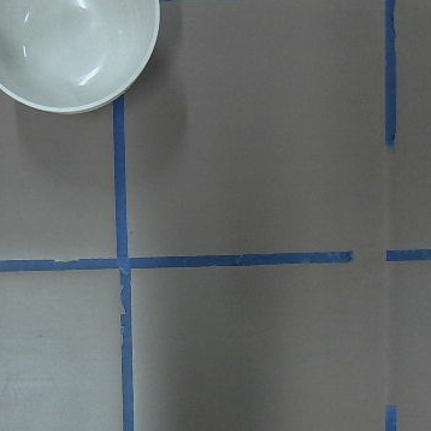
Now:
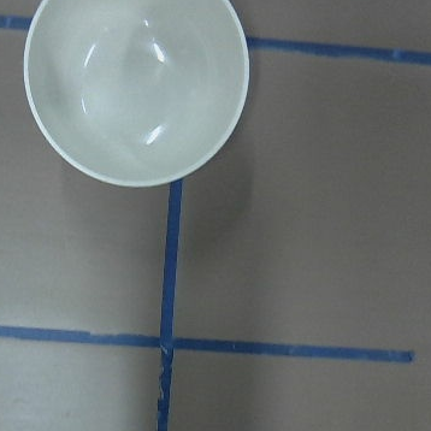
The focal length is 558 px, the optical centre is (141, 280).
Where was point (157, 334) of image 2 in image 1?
[114, 256]
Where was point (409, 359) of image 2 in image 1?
[349, 258]
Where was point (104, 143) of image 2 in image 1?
[48, 88]
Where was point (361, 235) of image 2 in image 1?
[289, 149]
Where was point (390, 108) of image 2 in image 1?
[301, 35]
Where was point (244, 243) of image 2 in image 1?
[184, 167]
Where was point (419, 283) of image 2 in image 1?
[348, 188]
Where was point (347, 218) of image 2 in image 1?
[274, 135]
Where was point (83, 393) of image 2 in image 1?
[53, 316]
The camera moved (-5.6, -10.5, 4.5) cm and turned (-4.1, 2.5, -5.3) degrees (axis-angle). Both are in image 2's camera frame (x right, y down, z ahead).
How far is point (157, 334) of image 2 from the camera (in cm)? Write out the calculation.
Same point in image 1: (114, 256)
Lens distortion: small
With the camera's turn undone = (114, 256) rotated by (4.1, -2.5, 5.3) degrees = (94, 212)
Disparity in y = 212 − 334 = -122 px
Pixels from centre = 212 − 280 = -68 px
Depth = (focal length × move down − pixels from centre × move ahead) / disparity = (558 × (-10.5) − (-68) × 4.5) / (-122) = (-5859 − (-306)) / (-122) = -5553 / (-122) = 45.5 cm
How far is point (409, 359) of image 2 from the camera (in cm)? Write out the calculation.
Same point in image 1: (349, 258)
Lens distortion: small
With the camera's turn undone = (349, 258) rotated by (4.1, -2.5, 5.3) degrees = (325, 237)
Disparity in y = 237 − 359 = -122 px
Pixels from centre = 237 − 280 = -43 px
Depth = (focal length × move down − pixels from centre × move ahead) / disparity = (558 × (-10.5) − (-43) × 4.5) / (-122) = (-5859 − (-193.5)) / (-122) = -5665.5 / (-122) = 46.4 cm
